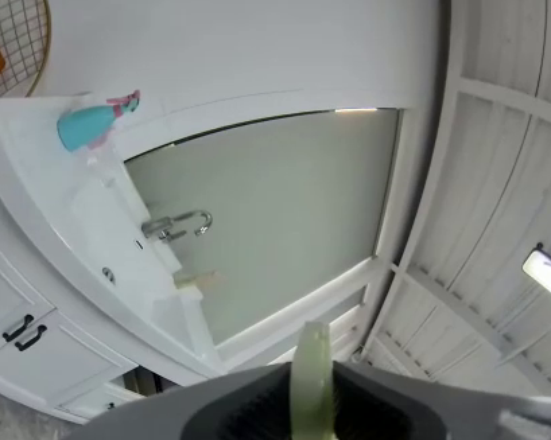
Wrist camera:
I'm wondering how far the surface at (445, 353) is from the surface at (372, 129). Best guess: 283 cm.
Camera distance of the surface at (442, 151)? It's roughly 121 cm from the lens.
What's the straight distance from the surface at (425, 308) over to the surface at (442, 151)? ~190 cm
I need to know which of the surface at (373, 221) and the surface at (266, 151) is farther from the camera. The surface at (373, 221).
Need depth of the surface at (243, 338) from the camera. Close to 158 cm.
